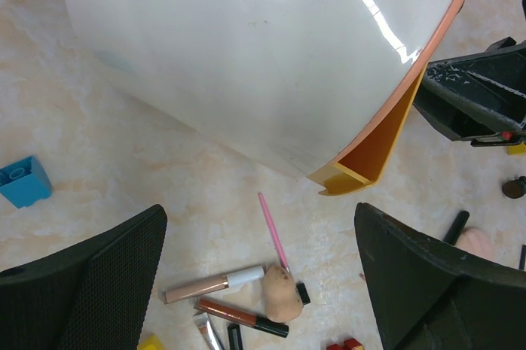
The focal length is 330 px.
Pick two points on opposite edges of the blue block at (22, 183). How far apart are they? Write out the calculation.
Physical size: about 4.4 cm
Edge pixels: (13, 163), (32, 204)
Size in pixels = sqrt((32 - 13)^2 + (204 - 163)^2) = 45 px
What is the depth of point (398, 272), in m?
0.101
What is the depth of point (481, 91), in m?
0.238
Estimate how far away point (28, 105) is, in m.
0.324
